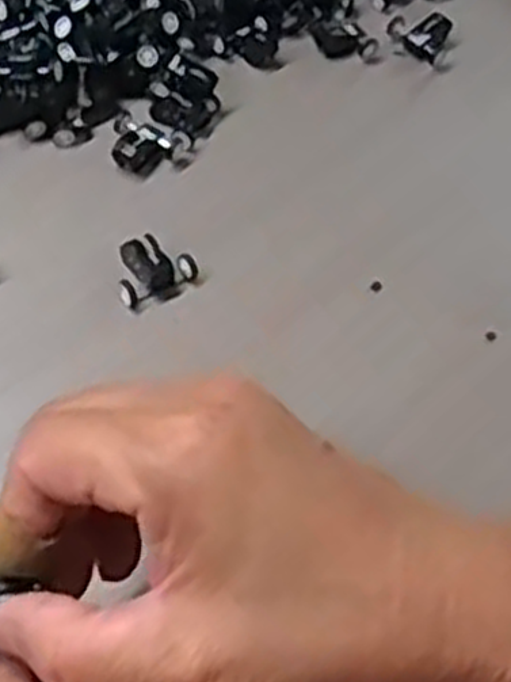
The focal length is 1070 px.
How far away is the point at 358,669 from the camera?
9.78 inches

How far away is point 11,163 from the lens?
44.5cm

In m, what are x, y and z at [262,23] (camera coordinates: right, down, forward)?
(0.003, -0.154, 0.510)

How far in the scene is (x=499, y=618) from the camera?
0.257 meters

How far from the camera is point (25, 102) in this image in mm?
441

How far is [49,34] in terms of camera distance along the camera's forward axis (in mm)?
453

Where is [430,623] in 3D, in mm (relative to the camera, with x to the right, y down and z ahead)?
(39, 63, 252)

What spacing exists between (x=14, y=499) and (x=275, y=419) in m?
0.069

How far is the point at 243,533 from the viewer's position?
246 millimetres

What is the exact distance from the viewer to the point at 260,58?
19.87 inches

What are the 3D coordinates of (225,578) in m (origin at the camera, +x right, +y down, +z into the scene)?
(-0.007, 0.053, 0.247)

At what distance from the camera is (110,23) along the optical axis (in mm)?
457

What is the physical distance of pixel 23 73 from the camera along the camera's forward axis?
1.430ft
